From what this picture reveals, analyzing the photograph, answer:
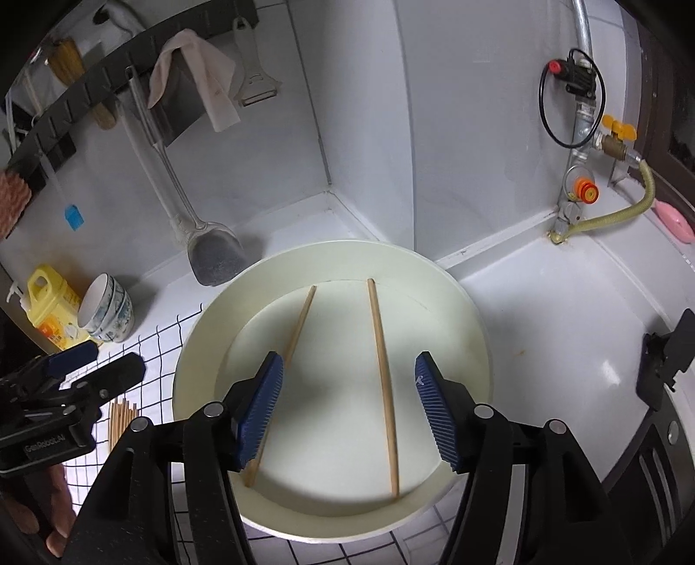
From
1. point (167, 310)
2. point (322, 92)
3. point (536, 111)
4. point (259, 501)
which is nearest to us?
point (259, 501)

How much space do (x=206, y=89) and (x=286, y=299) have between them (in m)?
0.286

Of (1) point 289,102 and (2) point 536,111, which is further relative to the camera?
(1) point 289,102

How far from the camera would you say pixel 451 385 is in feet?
0.291

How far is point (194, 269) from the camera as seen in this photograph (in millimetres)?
368

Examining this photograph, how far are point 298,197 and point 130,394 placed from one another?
1.462 ft

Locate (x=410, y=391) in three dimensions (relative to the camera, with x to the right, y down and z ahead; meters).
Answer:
(0.057, 0.087, 0.229)

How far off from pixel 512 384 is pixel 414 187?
0.728ft

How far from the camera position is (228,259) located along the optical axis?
14.82 inches

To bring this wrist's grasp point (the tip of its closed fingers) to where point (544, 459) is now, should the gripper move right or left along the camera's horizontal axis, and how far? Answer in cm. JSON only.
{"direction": "right", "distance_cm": 5.5}

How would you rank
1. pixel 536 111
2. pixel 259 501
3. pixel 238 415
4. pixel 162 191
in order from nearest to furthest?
pixel 238 415 → pixel 259 501 → pixel 536 111 → pixel 162 191

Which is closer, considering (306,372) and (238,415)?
(238,415)

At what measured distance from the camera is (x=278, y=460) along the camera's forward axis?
0.674ft

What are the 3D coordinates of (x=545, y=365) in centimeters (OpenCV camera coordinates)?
(22.2, 7.8, 23.4)

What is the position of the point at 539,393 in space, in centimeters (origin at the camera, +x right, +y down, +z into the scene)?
(20.3, 10.3, 21.7)

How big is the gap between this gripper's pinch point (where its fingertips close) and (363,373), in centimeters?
12.6

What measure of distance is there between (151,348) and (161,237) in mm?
195

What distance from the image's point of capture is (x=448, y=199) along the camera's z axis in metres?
0.243

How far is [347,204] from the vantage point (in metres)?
0.417

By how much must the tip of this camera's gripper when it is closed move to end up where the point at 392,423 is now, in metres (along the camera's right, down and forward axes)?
(0.037, 0.074, 0.084)

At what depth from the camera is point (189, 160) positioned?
1.061ft

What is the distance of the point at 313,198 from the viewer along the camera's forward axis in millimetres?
459

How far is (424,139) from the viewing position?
18.7 cm

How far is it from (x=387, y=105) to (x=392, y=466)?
304 mm

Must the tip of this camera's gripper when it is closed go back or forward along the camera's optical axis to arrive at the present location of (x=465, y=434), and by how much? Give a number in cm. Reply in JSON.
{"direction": "back", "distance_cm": 6.2}

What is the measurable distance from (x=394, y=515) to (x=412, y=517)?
2.0 cm

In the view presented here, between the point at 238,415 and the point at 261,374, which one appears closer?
the point at 238,415
